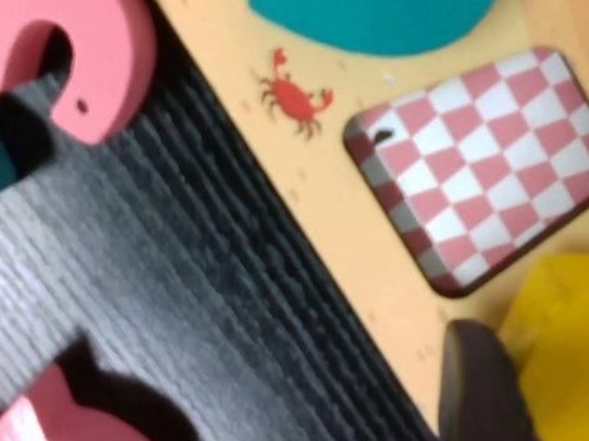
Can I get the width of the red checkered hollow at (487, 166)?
roughly 34 mm

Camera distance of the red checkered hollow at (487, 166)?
Roughly 117 mm from the viewpoint.

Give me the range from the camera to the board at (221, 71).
115 mm, roughly.

